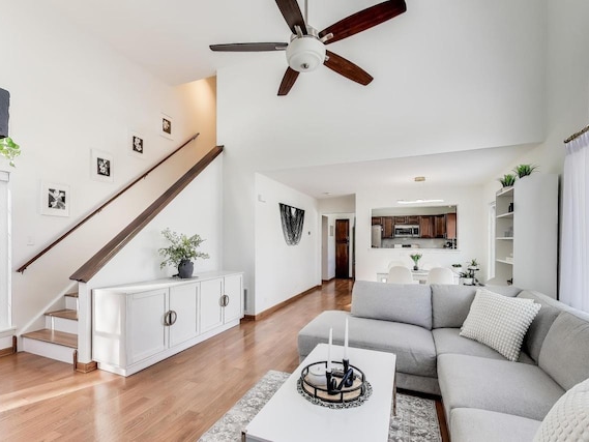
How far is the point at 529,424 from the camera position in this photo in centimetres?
140

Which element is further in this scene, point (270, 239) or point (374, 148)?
point (270, 239)

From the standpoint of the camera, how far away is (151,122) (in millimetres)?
5248

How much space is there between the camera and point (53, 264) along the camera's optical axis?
378cm

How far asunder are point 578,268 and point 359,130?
263 centimetres

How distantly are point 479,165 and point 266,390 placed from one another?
12.7 feet

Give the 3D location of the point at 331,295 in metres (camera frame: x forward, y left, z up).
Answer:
(6.79, -0.82, -1.65)

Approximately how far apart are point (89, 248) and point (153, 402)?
108 inches

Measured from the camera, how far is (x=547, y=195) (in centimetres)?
285

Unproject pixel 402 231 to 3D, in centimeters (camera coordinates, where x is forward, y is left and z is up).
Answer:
(624, -219, -21)

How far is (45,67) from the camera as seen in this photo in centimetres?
373

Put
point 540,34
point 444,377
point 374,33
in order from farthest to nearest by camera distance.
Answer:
1. point 374,33
2. point 540,34
3. point 444,377

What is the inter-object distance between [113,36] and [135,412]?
4696 mm

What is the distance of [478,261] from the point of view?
18.6 ft

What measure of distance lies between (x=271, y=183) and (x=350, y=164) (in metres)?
1.62

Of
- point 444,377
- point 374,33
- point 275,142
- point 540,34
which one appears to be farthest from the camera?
point 275,142

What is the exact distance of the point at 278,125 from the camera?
456 centimetres

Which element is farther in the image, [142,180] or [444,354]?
[142,180]

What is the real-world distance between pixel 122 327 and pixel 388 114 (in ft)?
12.3

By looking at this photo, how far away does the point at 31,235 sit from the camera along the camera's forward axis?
11.7ft

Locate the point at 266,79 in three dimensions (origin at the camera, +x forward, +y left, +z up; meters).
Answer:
(4.63, 0.42, 2.15)

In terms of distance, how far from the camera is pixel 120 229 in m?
4.69

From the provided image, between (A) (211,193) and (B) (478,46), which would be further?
(A) (211,193)
